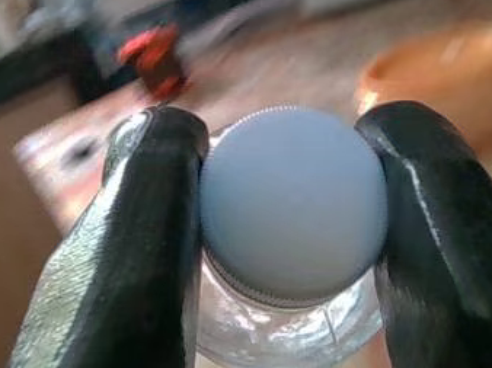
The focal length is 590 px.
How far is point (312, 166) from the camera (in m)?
0.086
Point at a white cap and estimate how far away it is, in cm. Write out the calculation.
Pixel: (293, 184)
Opposite edges: (293, 108), (293, 304)
Size in pixels = 304 - 108 = 196 px
Real size ≈ 2.9 cm
Distance = focal length * real size / size in pixels = 590 * 2.9 / 196 = 8.7 cm
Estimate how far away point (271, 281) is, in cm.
8.1
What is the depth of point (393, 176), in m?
0.084
